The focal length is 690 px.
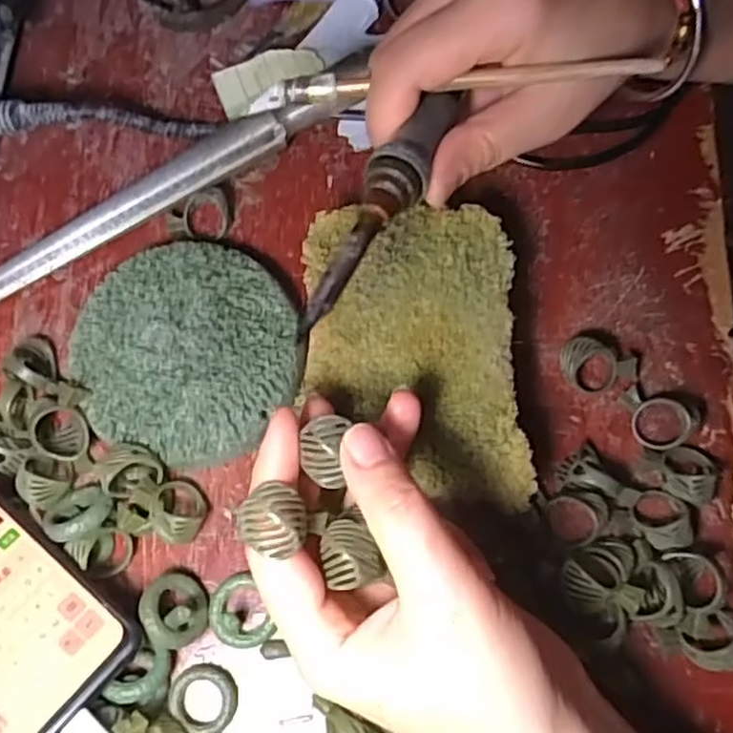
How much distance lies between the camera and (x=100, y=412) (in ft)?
0.99

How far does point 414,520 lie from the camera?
0.21 m

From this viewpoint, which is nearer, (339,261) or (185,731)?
(339,261)

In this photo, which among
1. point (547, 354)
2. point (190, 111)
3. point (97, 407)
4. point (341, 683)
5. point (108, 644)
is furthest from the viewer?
point (190, 111)

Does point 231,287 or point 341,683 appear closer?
point 341,683

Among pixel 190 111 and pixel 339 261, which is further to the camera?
pixel 190 111

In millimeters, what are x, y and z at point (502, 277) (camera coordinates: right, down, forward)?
(59, -39, 302)

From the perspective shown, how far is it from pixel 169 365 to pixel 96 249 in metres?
0.09

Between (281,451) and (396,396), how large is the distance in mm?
47

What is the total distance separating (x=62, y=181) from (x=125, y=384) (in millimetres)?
136

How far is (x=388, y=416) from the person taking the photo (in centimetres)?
25.0

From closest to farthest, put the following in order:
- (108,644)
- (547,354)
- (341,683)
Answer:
1. (341,683)
2. (108,644)
3. (547,354)

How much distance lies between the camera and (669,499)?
0.31 meters

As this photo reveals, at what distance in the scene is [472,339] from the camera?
0.950 feet

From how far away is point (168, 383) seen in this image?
303 millimetres

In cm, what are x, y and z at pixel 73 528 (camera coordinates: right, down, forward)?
(-11.9, 6.6, 27.9)

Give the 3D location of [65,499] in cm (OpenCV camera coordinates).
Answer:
(-13.1, 5.8, 29.8)

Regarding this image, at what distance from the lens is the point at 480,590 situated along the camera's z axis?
0.21 metres

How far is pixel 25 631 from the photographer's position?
262 mm

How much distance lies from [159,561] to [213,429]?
64 mm

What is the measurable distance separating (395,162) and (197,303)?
0.12m

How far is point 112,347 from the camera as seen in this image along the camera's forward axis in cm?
31.1

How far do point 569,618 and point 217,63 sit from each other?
33.8cm
